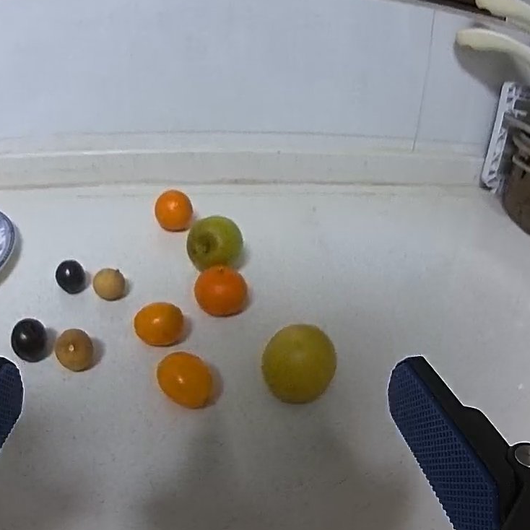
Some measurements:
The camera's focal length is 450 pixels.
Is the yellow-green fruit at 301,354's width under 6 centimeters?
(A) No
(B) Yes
B
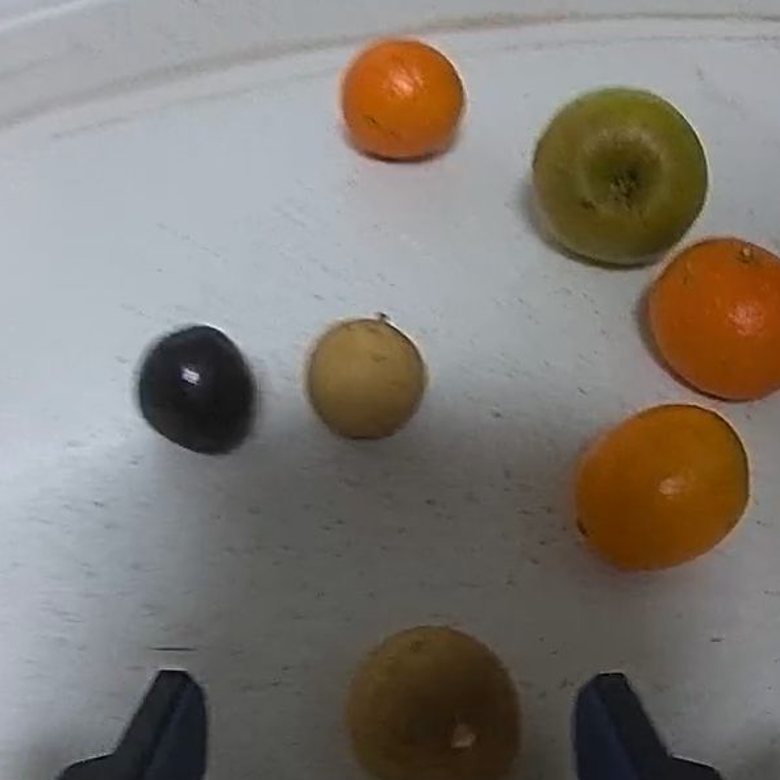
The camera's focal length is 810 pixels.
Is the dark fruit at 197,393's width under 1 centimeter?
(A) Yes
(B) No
B
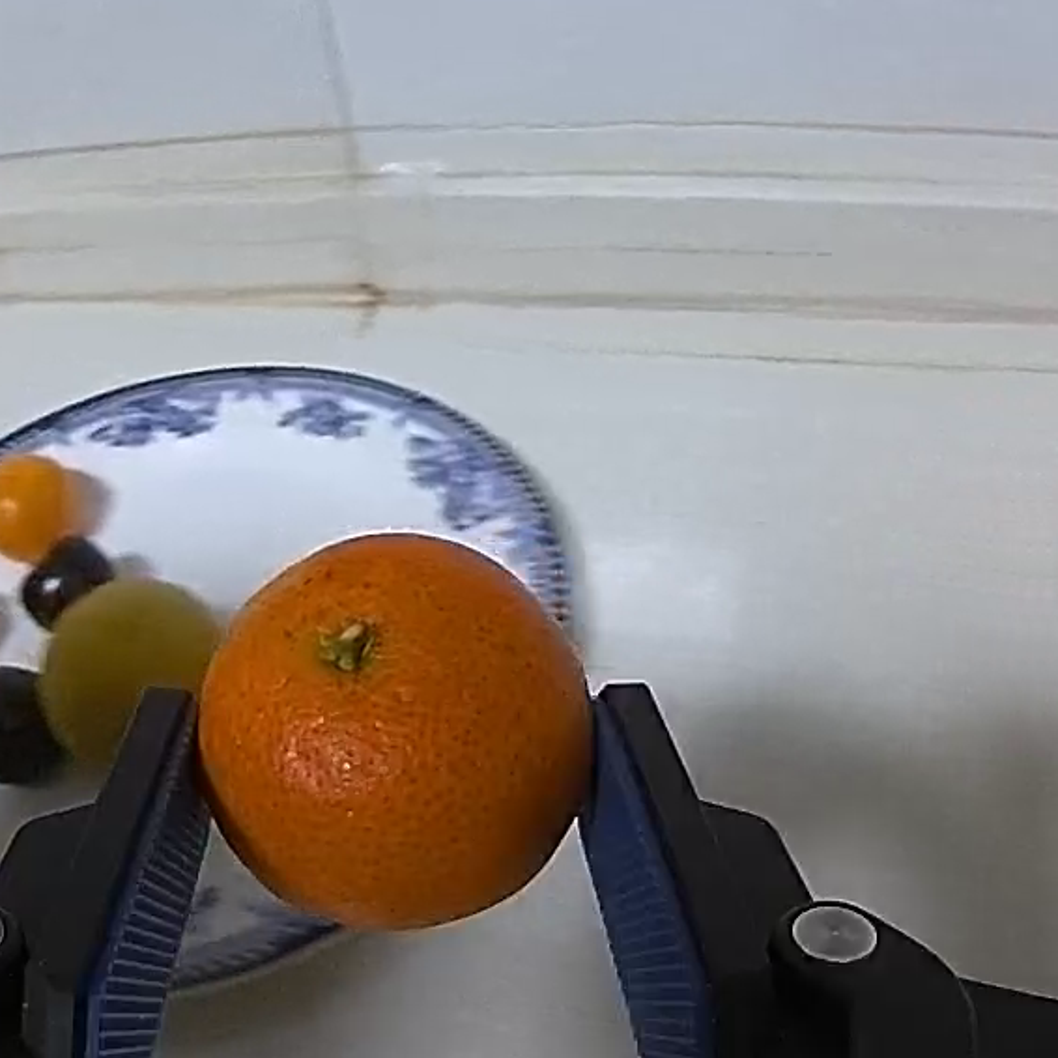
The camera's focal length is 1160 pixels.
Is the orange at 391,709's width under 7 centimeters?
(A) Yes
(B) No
A
